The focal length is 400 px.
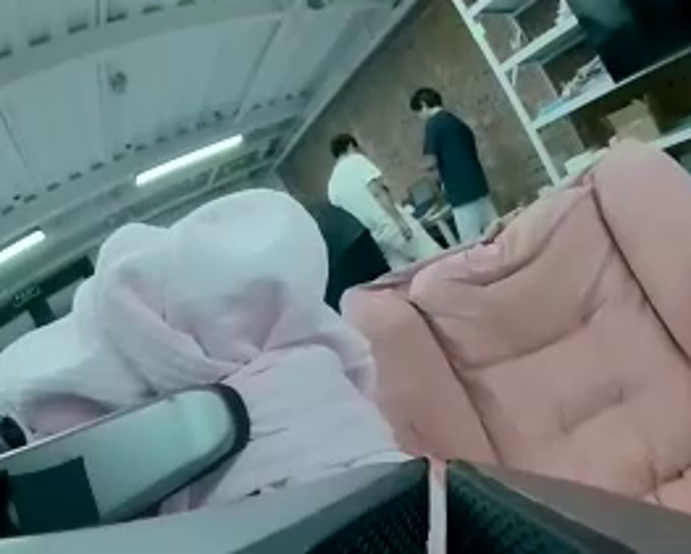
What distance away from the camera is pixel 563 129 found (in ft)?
8.16

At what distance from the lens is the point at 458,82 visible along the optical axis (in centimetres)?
314.5

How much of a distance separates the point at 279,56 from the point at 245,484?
14.155 feet

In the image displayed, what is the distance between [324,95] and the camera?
4507 mm

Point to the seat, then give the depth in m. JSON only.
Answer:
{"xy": [679, 371], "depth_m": 0.454}

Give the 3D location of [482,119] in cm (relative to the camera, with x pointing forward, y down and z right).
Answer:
(310.0, -135.5, 111.7)

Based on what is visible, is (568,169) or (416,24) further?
(416,24)

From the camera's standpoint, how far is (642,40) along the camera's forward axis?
4.635 ft

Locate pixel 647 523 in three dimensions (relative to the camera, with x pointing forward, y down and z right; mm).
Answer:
(57, 51, 57)

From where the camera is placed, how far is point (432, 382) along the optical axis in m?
0.61

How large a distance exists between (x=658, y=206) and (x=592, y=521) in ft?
2.04

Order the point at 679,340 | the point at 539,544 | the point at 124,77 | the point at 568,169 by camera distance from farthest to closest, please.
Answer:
1. the point at 124,77
2. the point at 568,169
3. the point at 679,340
4. the point at 539,544

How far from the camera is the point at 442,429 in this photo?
1.846ft

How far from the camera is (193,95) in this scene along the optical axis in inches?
143.96

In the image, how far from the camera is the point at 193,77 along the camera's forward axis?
3348 millimetres

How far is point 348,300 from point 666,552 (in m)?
0.70

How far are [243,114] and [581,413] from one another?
475.6 cm

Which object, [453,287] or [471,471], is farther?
[453,287]
